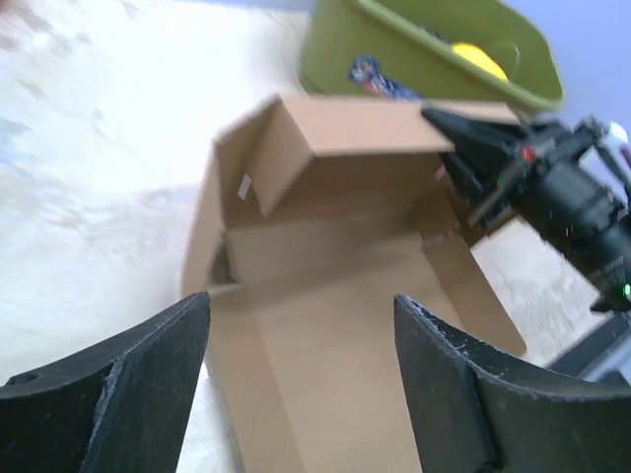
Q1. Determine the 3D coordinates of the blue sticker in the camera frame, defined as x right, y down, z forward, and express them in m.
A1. 0.059, -0.225, 0.517

